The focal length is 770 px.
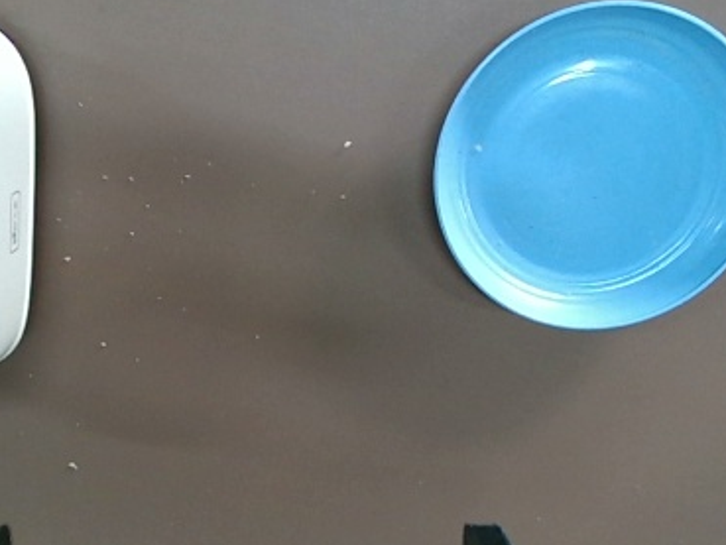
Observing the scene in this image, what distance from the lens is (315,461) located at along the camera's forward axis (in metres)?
0.55

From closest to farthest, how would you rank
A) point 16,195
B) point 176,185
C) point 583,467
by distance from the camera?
point 16,195
point 176,185
point 583,467

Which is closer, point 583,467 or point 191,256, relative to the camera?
point 191,256

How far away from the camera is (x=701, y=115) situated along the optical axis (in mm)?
471

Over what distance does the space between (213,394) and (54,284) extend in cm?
13.2

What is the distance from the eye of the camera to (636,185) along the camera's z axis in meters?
0.49

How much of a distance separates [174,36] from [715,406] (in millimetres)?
436

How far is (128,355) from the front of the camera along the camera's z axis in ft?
1.69

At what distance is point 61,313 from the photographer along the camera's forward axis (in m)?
0.50

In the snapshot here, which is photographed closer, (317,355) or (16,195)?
(16,195)

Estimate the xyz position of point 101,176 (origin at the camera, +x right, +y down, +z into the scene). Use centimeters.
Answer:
(-16.8, -6.2, 47.4)

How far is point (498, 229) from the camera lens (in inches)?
19.34

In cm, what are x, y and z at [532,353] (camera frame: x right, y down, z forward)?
(11.2, 5.4, 52.9)

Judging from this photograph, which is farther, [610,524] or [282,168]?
[610,524]

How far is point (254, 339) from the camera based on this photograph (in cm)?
51.6

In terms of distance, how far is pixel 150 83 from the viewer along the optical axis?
45.8cm

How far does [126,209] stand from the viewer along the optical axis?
482 millimetres

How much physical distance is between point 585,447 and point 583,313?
0.11m

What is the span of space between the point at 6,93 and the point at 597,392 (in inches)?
16.68

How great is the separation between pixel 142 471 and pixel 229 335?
12.6 centimetres

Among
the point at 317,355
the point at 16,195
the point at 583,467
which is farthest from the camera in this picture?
the point at 583,467

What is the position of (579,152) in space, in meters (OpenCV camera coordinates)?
(0.131, -0.074, 0.480)

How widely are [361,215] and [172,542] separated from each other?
0.29m
